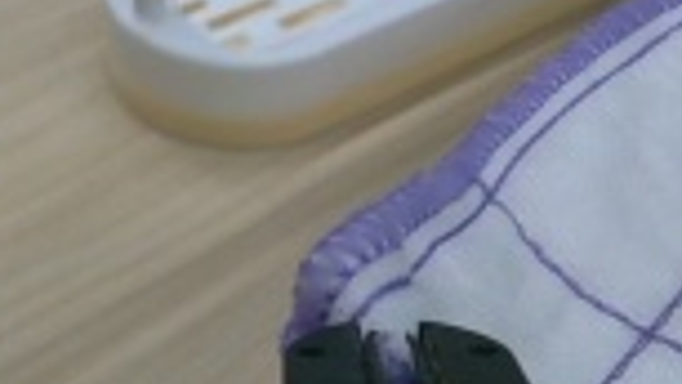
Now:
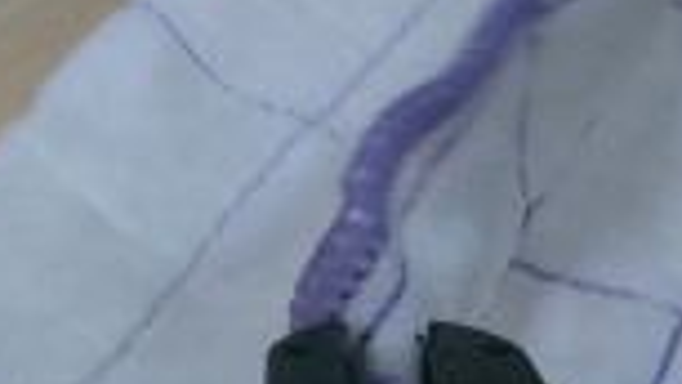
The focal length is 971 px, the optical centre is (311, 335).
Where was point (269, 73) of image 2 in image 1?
out of view
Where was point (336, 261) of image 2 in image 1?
moved
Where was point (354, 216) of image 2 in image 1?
moved
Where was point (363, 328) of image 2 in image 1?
moved
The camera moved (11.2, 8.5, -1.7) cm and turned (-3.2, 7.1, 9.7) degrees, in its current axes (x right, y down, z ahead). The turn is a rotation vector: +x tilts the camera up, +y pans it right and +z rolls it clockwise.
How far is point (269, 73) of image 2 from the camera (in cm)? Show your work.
In image 1: out of view, so can't triangulate
Depth ≈ 18.4 cm
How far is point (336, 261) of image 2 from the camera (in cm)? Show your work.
In image 1: it moved, so can't triangulate
Depth ≈ 13.3 cm
